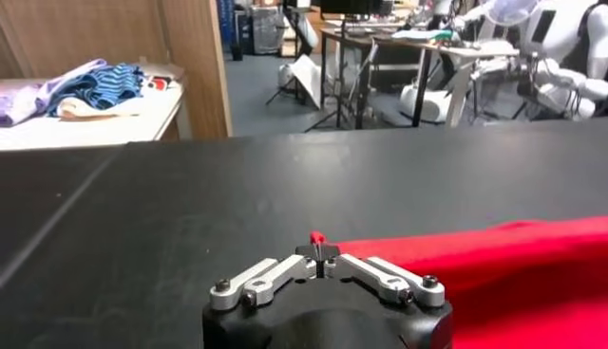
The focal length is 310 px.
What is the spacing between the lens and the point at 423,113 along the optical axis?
109.99 inches

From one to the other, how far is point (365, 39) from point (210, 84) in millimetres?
1547

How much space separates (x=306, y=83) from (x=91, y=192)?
2793mm

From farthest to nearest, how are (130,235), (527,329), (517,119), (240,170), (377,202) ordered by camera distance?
(517,119) → (240,170) → (377,202) → (130,235) → (527,329)

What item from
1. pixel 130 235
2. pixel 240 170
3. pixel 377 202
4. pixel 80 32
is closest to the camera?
pixel 130 235

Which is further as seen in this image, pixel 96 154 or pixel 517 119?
pixel 517 119

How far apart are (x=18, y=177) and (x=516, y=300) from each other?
634 millimetres

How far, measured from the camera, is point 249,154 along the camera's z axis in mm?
521

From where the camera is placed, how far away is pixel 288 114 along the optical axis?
9.943 feet

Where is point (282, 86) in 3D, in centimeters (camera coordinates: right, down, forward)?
(-25.0, -99.9, 350.9)

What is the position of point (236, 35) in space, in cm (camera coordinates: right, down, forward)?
(-131.1, -267.0, 592.5)

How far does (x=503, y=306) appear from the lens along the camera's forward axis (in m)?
0.26

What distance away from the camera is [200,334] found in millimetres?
245

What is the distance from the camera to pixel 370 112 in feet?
9.78

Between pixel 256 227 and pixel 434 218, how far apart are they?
0.21 metres

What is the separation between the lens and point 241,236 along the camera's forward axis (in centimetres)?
34.7

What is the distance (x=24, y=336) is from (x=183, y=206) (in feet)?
0.62

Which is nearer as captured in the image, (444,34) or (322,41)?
(444,34)

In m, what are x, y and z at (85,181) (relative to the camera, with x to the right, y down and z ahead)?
(-0.313, 0.009, 0.443)

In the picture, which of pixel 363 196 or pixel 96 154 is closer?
pixel 363 196

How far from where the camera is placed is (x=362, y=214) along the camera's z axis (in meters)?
0.39

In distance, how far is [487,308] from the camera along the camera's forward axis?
254mm

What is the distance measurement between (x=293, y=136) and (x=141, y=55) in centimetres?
91.6
